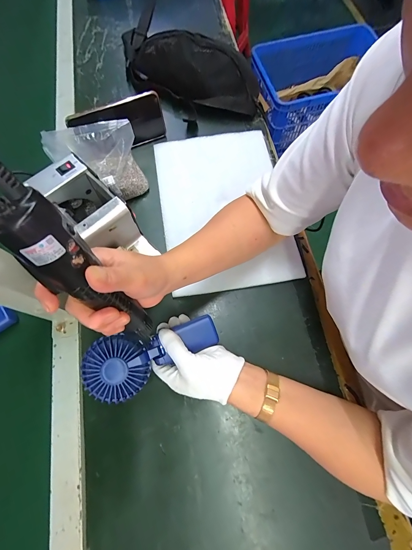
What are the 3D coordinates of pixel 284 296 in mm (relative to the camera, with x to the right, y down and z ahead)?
(128, 36, 424)

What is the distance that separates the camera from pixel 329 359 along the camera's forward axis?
38.8 centimetres

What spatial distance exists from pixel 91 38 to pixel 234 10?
3.469 feet

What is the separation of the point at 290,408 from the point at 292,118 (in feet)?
4.119

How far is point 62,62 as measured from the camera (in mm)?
597

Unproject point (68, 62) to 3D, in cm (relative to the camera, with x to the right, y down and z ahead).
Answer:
(-32.1, -49.4, 60.7)

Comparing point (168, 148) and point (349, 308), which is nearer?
point (349, 308)

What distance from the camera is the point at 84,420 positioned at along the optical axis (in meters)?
0.365

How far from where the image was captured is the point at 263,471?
1.121 feet

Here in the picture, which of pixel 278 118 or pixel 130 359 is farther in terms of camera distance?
pixel 278 118

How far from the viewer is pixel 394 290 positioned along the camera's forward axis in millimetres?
218

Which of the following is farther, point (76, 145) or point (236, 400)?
point (76, 145)

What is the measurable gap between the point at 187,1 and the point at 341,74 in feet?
3.432

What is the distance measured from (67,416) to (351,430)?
37.0 centimetres

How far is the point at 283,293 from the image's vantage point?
1.398 ft

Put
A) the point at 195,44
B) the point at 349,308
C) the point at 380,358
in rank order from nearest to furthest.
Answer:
the point at 380,358
the point at 349,308
the point at 195,44

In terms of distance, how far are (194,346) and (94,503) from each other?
0.230m

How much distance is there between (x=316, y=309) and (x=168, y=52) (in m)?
0.580

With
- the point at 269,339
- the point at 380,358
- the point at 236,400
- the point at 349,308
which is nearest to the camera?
the point at 380,358

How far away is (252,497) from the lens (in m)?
0.333

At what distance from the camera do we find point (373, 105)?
0.214 meters

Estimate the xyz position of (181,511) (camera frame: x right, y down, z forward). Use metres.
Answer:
(-0.031, 0.301, 0.331)

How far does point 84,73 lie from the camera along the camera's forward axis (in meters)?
0.594
